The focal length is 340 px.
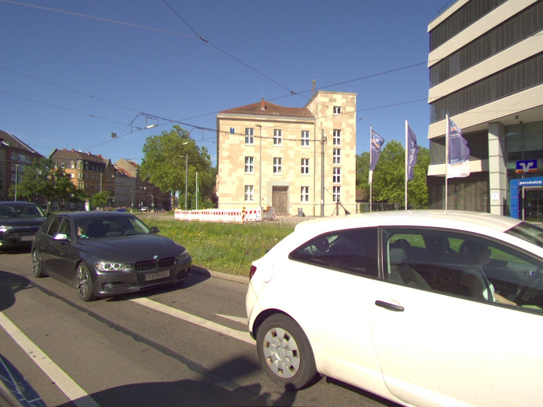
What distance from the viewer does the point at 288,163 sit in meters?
43.0

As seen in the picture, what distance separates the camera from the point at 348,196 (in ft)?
140

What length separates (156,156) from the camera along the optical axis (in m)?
65.6

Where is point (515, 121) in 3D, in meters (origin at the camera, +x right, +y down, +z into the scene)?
(20.32, -6.60, 27.90)

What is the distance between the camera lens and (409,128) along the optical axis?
22892 mm

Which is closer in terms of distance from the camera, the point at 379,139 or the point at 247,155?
the point at 379,139

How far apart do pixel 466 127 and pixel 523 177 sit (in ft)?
20.2

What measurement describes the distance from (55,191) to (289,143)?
56113mm

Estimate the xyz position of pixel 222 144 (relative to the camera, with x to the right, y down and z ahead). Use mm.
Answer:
(-5984, -7062, 41698)

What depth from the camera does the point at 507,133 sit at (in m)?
29.4

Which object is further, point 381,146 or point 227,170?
point 227,170

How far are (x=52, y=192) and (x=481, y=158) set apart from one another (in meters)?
77.7

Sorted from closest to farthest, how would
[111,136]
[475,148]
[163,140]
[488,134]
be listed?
1. [111,136]
2. [488,134]
3. [475,148]
4. [163,140]

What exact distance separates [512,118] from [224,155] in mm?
29139

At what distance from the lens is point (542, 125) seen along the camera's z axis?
27730mm

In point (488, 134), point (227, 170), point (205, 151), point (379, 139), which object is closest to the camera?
point (379, 139)

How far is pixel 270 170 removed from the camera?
1678 inches

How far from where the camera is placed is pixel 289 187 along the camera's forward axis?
1692 inches

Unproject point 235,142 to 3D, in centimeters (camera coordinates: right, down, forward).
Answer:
(-451, -733, 4197)

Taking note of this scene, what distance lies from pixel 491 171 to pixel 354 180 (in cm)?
1652

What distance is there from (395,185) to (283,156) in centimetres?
3257

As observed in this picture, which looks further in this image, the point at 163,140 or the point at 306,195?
the point at 163,140

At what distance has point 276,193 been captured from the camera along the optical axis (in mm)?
43050
